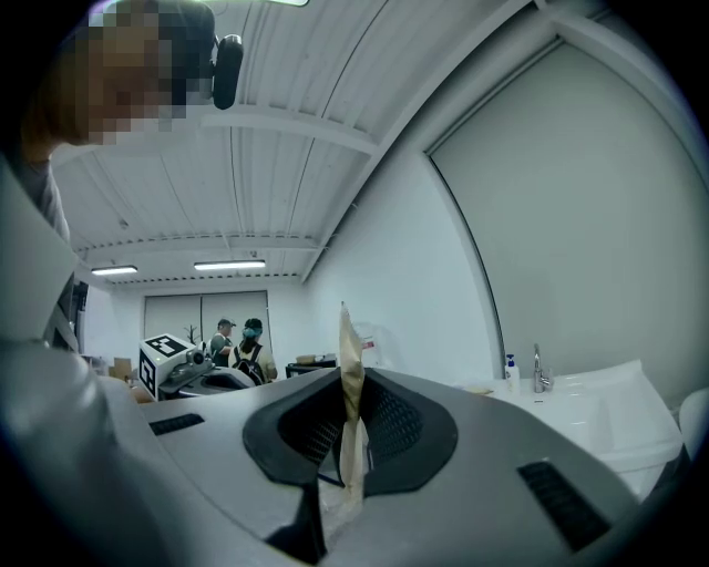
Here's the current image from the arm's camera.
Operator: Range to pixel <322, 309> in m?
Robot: 3.10 metres.
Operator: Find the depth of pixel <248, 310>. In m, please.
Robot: 3.50 metres.
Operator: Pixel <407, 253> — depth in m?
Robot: 1.27 metres.
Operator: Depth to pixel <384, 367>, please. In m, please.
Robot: 1.51 metres.
